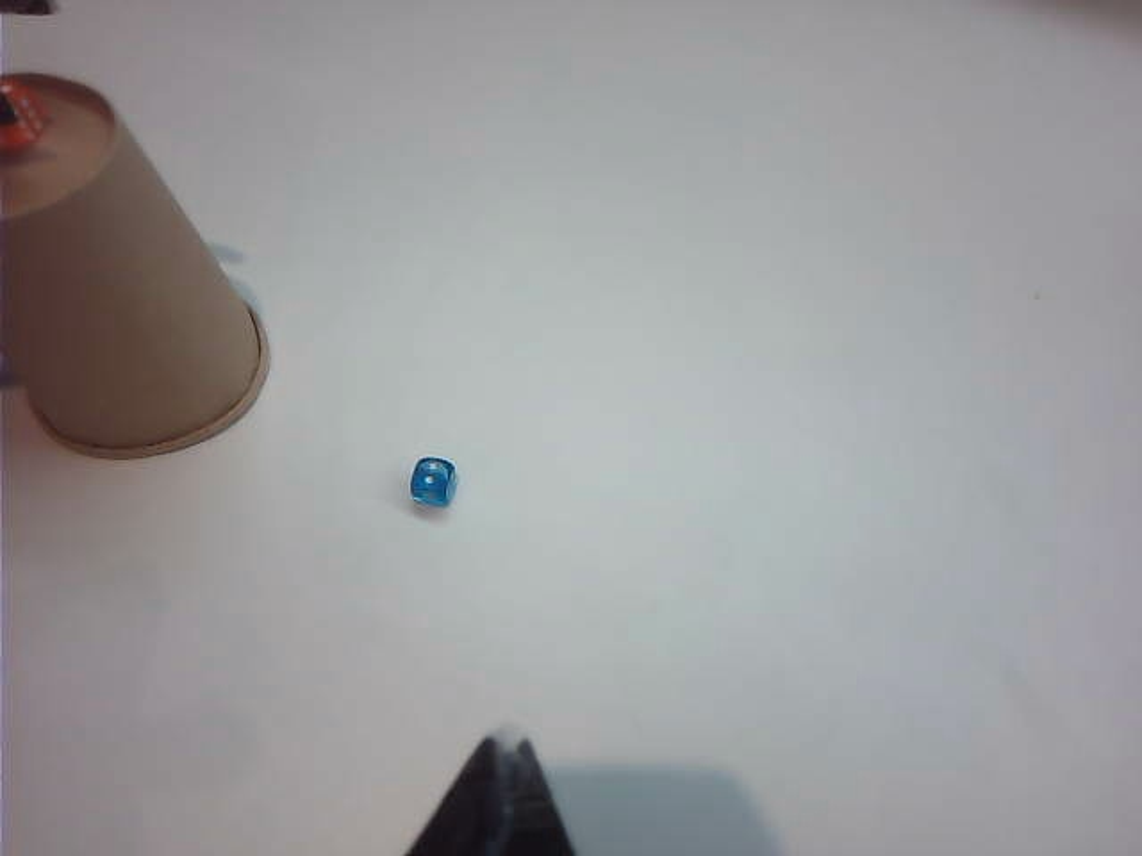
**will need to grip the blue cube seen at (x=434, y=482), how wide is it
Use cm.**
1.4

**Tell me: the cup seen at (x=116, y=304) or the blue cube seen at (x=434, y=482), which is nearer the camera?**
cup

